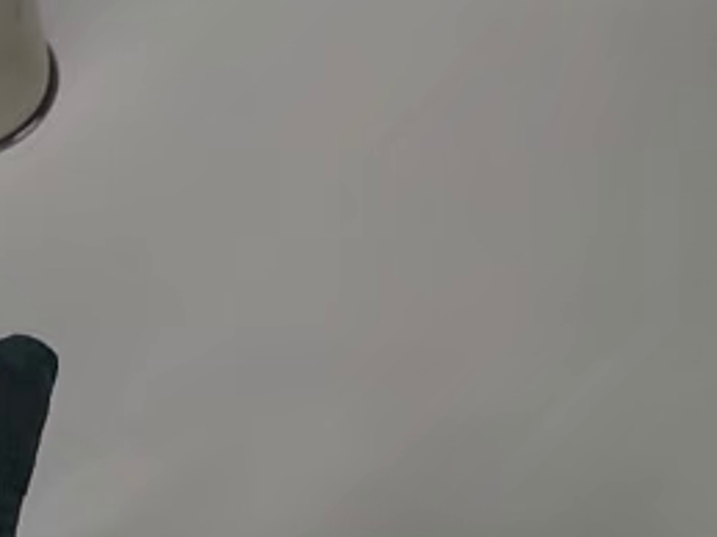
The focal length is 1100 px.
the surface at x=20, y=65 distance to camera (inches) = 9.8
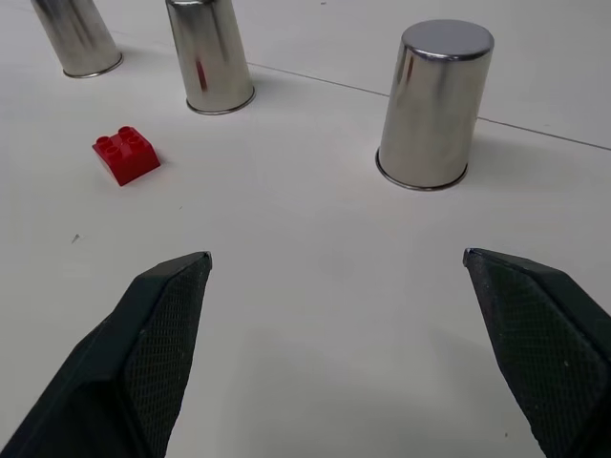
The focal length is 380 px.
the surface at x=159, y=269 distance to camera (inches) = 3.3
